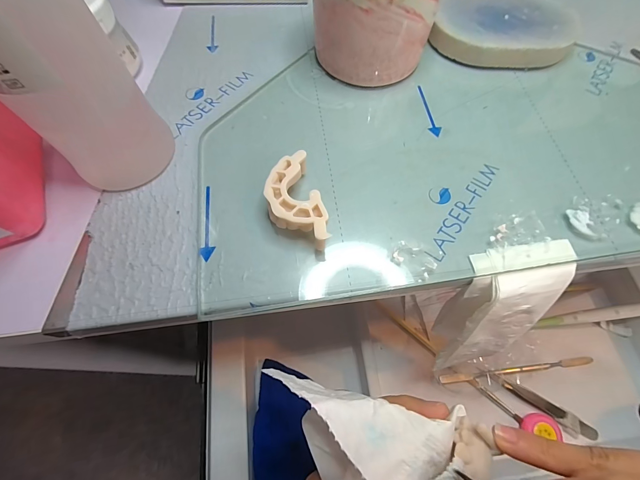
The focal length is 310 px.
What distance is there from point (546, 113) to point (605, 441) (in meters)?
0.300

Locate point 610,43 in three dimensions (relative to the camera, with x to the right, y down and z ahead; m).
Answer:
(0.235, -0.159, 0.250)

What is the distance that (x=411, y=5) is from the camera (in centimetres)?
17.4

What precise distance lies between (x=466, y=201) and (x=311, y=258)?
0.324 ft

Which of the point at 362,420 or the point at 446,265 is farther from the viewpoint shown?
the point at 446,265

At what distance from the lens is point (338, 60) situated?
210 millimetres

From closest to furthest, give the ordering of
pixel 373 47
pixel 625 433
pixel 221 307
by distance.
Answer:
1. pixel 221 307
2. pixel 373 47
3. pixel 625 433

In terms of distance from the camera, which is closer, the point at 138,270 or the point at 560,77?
the point at 138,270

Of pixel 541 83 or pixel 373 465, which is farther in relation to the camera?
pixel 541 83

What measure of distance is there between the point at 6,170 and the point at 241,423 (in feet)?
0.766

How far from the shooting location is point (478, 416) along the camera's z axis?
0.296 meters

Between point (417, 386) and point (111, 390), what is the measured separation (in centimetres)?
98.7

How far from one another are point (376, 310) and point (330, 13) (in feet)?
0.851

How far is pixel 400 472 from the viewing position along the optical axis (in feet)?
0.410

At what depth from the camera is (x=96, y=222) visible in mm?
183

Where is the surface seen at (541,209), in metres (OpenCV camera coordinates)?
(0.129, -0.018, 0.179)

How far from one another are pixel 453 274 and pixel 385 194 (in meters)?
0.059

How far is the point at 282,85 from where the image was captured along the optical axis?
226mm

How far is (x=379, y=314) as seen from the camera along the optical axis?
1.068ft

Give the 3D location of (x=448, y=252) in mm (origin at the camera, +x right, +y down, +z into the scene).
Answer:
(71, 7, 170)

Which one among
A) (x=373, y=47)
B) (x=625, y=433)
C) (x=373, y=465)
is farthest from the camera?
(x=625, y=433)

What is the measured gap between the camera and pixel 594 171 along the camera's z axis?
7.52 inches

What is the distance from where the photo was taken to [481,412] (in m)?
0.295
